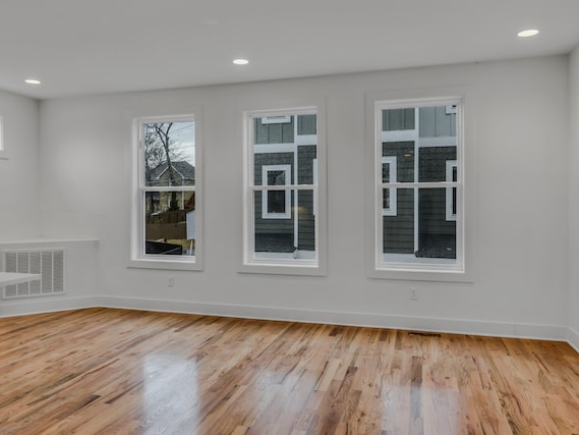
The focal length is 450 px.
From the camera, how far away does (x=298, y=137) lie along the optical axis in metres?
4.92

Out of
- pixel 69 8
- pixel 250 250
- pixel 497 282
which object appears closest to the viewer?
pixel 69 8

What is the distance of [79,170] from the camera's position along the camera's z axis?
5536 mm

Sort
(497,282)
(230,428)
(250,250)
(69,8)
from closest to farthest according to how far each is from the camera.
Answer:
(230,428) < (69,8) < (497,282) < (250,250)

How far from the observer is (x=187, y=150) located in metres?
5.33

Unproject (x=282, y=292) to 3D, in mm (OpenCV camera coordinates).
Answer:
(-79, 818, 4874)

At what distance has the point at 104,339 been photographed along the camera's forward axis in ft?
13.5

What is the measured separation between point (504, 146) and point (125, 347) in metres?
3.91

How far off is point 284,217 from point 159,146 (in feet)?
5.95

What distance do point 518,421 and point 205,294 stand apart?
11.2 ft

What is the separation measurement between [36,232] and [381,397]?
4775mm

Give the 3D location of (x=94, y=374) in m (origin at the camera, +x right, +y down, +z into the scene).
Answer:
(-1.43, 1.15, 3.26)

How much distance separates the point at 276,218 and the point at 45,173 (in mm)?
3096

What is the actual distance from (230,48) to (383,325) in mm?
3016

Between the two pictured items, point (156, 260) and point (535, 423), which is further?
point (156, 260)

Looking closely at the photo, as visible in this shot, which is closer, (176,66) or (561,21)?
(561,21)

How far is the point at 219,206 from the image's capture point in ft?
16.6

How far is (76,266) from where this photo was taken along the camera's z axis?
17.6 feet

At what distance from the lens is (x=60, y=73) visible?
4.54 meters

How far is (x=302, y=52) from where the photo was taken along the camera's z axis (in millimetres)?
3978

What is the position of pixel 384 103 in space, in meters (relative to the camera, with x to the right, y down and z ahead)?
(0.97, -1.16, 4.61)

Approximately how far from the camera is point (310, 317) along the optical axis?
4.77m

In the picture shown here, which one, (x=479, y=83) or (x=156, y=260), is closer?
(x=479, y=83)
